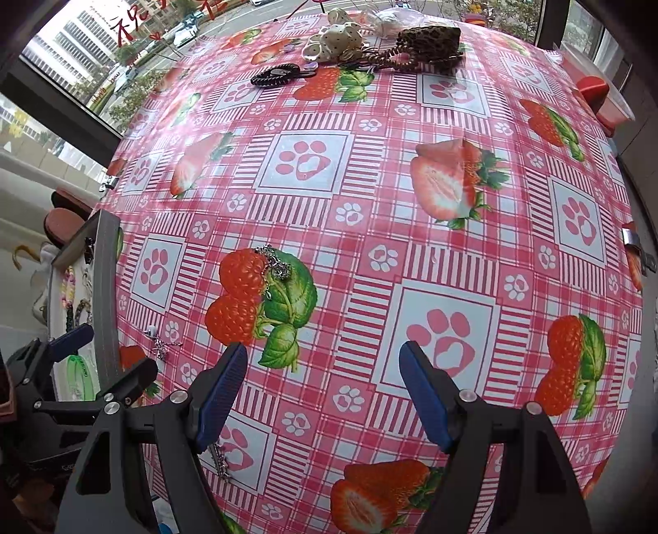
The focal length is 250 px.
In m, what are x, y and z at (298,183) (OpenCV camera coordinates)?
(-0.019, -0.079, 0.195)

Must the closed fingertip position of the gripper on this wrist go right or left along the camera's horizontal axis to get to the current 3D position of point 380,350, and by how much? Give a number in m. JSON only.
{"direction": "right", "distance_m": 0.036}

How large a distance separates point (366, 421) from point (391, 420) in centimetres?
1.6

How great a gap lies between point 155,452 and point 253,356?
0.586 feet

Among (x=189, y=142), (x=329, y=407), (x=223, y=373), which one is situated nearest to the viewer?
(x=223, y=373)

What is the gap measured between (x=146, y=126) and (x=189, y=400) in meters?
0.499

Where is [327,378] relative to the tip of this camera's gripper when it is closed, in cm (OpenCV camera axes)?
(0.2, 2.8, 2.7)

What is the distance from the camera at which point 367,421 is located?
5.67 inches

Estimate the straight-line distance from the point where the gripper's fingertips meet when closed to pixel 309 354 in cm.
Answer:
3.7

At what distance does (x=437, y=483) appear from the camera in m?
0.119

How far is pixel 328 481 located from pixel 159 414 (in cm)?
13.9

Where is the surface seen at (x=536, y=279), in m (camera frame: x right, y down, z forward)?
(0.154, -0.001, 0.133)

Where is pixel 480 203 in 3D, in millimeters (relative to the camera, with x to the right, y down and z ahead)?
(118, -58, 156)

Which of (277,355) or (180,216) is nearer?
(277,355)

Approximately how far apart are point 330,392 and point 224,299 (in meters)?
0.106

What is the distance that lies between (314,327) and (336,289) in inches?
1.16

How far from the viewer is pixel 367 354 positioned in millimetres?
154

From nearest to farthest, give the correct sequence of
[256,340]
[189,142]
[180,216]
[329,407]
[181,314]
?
[329,407] → [256,340] → [181,314] → [180,216] → [189,142]

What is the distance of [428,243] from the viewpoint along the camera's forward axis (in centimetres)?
16.0

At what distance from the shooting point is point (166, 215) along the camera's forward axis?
9.00 inches

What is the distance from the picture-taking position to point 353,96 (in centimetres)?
20.7

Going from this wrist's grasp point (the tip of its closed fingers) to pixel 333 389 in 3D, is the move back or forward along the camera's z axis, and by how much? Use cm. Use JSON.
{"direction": "forward", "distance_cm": 2.5}

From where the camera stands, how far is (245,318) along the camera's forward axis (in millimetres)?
179

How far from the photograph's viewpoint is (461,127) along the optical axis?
17.1 centimetres

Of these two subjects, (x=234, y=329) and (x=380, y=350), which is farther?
(x=234, y=329)

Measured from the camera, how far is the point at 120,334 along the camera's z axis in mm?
214

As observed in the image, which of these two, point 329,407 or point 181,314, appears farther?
point 181,314
